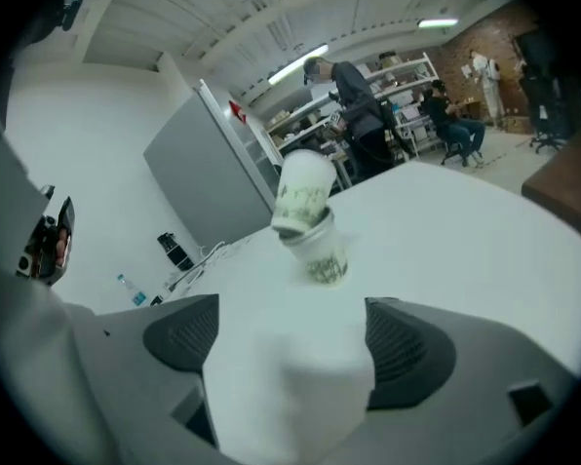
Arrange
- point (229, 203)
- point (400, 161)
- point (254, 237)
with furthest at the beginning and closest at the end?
1. point (400, 161)
2. point (229, 203)
3. point (254, 237)

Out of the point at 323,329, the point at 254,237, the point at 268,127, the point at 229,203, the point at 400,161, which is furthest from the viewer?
the point at 268,127

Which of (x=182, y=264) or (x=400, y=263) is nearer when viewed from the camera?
(x=400, y=263)

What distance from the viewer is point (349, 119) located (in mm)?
880

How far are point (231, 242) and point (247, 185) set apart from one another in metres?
0.33

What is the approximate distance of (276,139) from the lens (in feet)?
9.39

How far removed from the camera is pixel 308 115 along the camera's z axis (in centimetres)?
270.0

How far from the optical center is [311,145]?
2.62 m

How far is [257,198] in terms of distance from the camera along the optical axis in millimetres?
670

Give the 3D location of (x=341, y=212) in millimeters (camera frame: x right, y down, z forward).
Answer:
(139, -55, 384)

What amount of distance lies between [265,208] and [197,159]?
1.378 ft

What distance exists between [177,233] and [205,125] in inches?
25.13

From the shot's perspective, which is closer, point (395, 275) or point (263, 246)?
point (395, 275)

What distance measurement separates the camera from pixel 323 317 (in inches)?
6.63

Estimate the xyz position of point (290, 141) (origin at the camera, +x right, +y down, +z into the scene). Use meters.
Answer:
(0.011, -1.940, 2.841)

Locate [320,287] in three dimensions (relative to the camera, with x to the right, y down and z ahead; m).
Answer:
(0.045, 0.083, 0.213)

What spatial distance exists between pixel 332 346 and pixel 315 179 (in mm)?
189

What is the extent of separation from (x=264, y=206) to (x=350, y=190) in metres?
0.39

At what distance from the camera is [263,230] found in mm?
624

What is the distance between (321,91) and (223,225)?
13.930 ft

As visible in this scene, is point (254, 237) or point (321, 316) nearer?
point (321, 316)

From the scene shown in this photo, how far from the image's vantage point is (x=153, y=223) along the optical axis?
2.167 feet

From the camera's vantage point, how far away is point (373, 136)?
1.41 meters
